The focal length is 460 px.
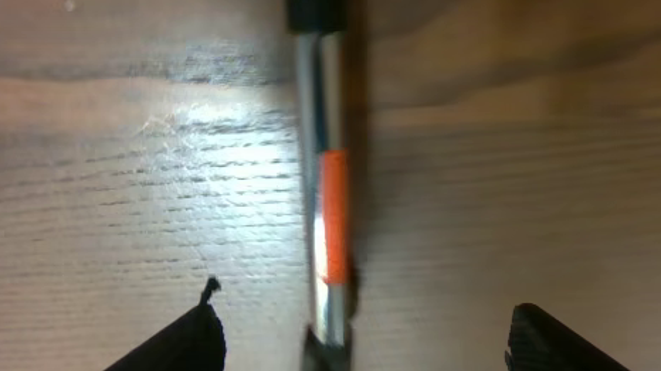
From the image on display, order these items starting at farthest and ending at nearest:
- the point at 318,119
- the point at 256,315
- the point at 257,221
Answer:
the point at 256,315 > the point at 257,221 > the point at 318,119

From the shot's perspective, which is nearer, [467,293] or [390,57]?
[390,57]

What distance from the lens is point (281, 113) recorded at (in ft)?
0.40

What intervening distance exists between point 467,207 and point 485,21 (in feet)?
0.18

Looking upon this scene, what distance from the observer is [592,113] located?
118mm

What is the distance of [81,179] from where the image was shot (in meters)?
0.14

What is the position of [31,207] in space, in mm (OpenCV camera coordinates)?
(-88, 6, 143)

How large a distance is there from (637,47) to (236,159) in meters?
0.11

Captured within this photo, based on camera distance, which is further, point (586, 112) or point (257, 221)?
point (257, 221)

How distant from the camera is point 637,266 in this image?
150 millimetres

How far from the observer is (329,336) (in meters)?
0.12

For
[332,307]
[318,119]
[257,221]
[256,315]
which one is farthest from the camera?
[256,315]

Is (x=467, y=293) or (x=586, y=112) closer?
(x=586, y=112)

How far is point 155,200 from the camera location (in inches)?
5.52

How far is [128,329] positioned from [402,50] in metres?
0.14

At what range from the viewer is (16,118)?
125 mm

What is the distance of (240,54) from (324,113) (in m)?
0.03

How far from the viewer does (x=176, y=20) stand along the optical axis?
0.11 meters

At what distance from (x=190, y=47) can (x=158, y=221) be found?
0.06 m

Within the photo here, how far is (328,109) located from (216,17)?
3.7 centimetres

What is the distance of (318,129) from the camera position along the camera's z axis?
97 millimetres

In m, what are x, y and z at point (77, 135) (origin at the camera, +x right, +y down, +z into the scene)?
(-0.068, -0.014, 0.128)

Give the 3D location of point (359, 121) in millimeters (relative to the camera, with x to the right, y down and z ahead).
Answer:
(8, -17, 122)
